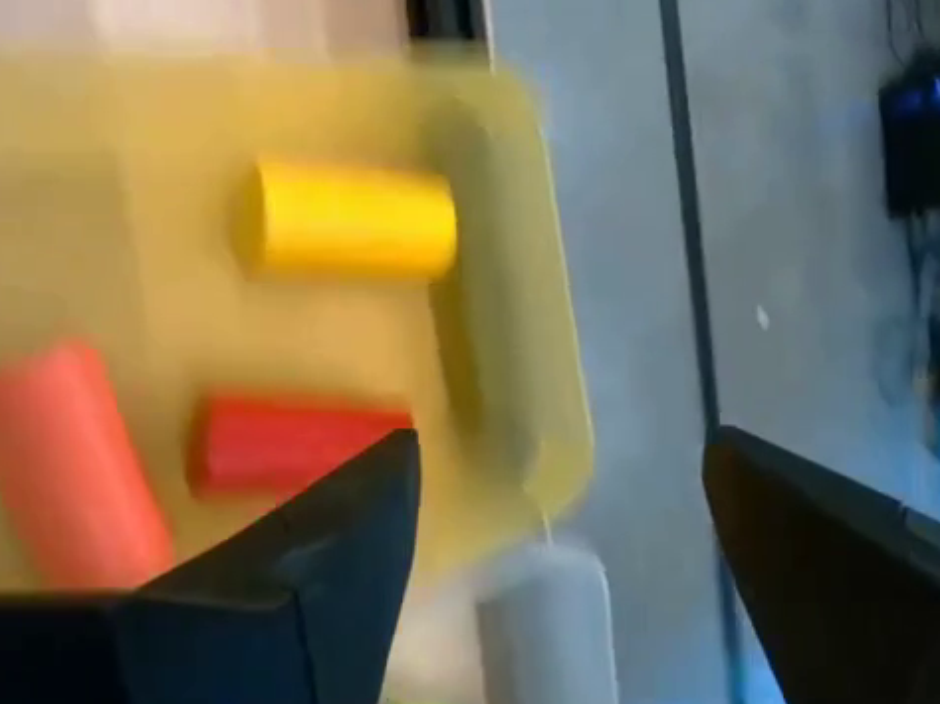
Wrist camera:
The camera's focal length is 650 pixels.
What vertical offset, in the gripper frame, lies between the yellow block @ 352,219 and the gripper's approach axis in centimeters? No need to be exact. Up: 3 cm.
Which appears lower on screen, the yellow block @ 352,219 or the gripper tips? The gripper tips.
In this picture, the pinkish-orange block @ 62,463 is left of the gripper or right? Left.
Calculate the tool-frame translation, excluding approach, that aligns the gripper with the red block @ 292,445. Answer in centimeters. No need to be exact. Left: 7 cm, then down: 3 cm.
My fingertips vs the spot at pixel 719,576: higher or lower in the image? Higher.
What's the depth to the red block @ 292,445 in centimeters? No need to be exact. 18 cm.
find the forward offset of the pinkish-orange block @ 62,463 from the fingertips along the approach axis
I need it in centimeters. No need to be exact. 3 cm.
